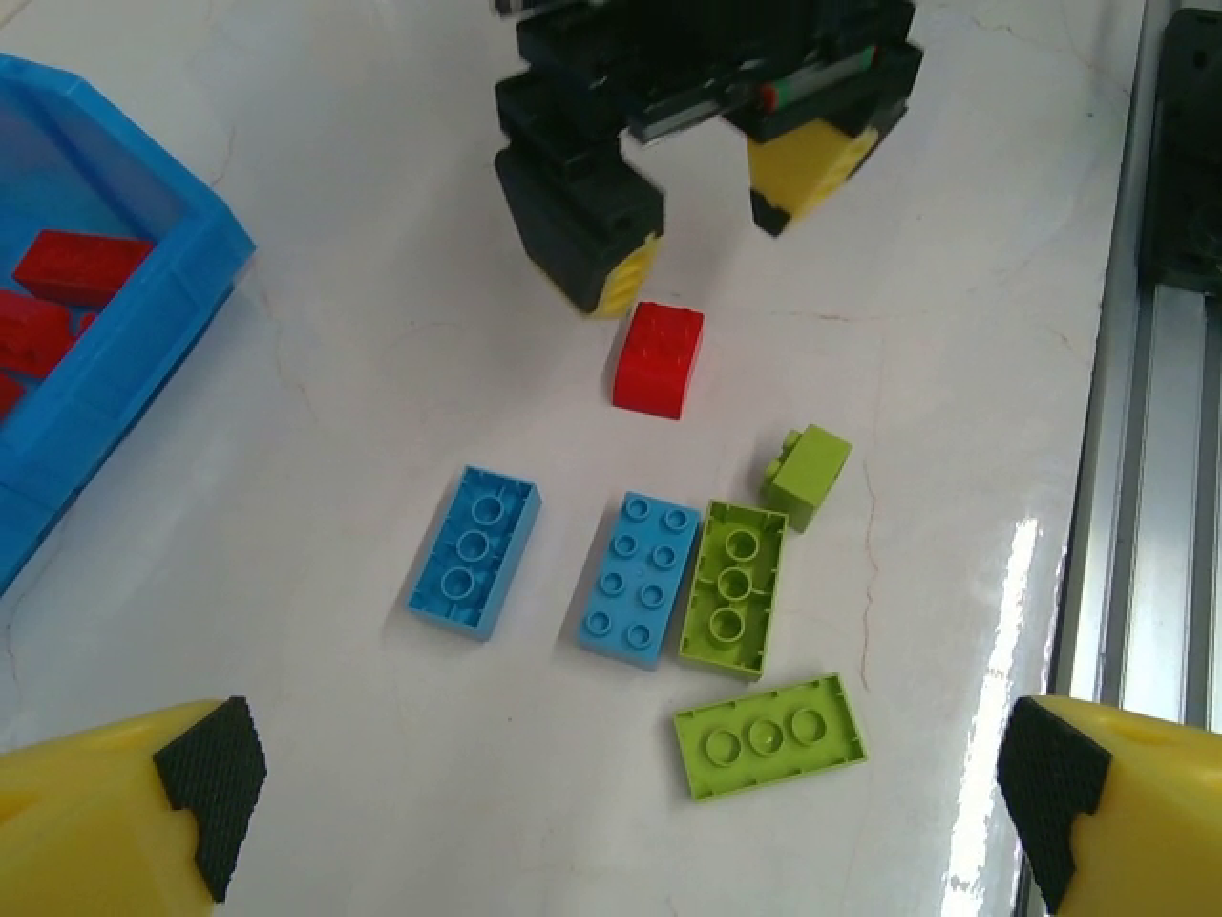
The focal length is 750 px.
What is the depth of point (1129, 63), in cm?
42.5
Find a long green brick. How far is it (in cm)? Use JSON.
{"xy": [734, 587], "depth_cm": 29.3}
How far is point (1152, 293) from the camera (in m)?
0.359
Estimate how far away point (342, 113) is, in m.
0.448
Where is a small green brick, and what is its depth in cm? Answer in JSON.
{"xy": [808, 474], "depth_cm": 29.2}
